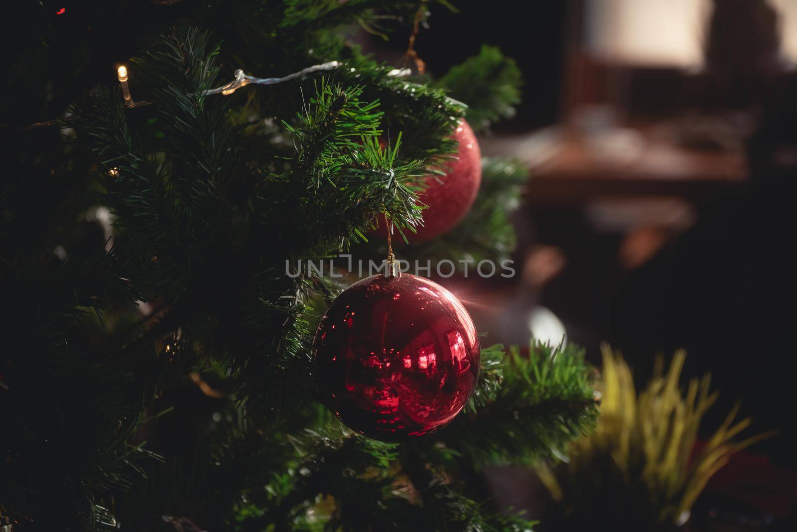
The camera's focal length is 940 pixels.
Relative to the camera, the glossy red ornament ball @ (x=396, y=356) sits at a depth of 44.0 cm.
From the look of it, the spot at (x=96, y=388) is 43.5 cm from the camera.
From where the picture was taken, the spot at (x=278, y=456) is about 53.0 cm away.
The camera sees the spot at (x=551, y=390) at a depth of 52.4 cm.
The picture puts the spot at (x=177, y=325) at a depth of 47.8 cm.
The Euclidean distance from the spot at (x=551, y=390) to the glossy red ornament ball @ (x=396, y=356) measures 12.4 cm.
